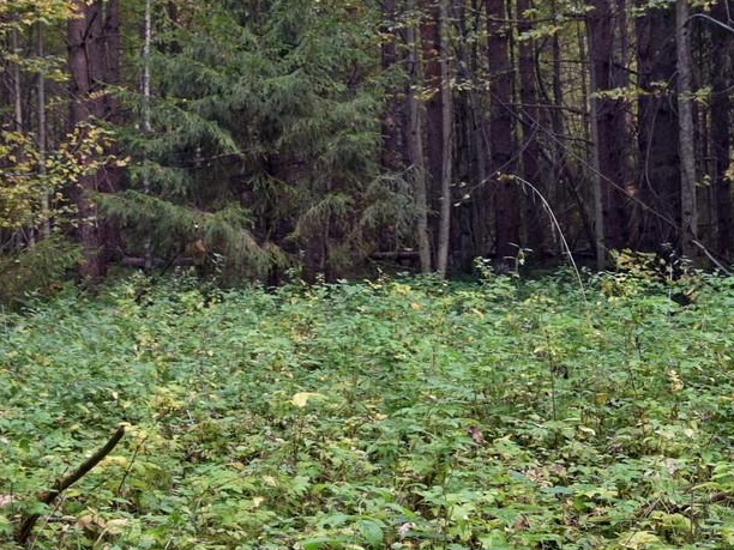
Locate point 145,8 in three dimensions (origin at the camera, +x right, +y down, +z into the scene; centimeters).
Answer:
(-343, -424, 1740)

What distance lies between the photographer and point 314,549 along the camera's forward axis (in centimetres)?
409

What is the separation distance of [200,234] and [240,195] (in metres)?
1.12

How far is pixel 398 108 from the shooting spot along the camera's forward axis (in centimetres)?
2066

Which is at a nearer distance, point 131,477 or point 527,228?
point 131,477

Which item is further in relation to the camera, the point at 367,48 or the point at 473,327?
the point at 367,48

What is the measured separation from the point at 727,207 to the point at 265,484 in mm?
17590

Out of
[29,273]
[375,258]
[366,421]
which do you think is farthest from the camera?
[375,258]

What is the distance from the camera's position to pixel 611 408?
6290 mm

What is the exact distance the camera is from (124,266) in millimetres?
16619

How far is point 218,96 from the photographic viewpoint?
591 inches

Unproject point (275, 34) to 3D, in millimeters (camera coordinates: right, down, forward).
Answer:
(-1253, -3389, 15160)

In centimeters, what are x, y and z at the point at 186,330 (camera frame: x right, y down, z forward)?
(-147, 44, 949)

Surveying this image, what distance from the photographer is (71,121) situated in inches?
845

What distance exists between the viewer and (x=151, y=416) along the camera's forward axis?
21.8 feet

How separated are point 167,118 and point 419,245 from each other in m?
4.23

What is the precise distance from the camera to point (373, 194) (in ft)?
51.1

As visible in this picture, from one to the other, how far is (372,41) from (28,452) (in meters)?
10.7

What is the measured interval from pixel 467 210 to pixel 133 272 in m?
8.11

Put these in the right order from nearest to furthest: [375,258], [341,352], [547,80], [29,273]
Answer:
1. [341,352]
2. [29,273]
3. [375,258]
4. [547,80]

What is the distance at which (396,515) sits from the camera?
426 cm

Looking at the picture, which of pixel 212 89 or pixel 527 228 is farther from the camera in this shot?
pixel 527 228

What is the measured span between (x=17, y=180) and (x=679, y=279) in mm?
6825
